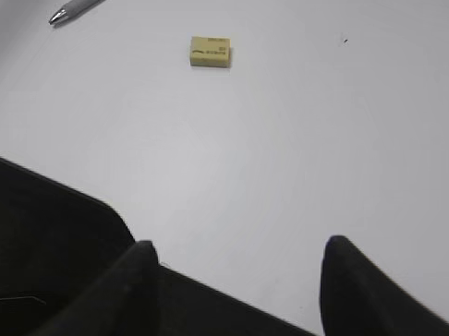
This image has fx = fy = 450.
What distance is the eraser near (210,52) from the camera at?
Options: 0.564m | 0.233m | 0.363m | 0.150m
0.363m
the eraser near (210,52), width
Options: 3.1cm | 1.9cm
3.1cm
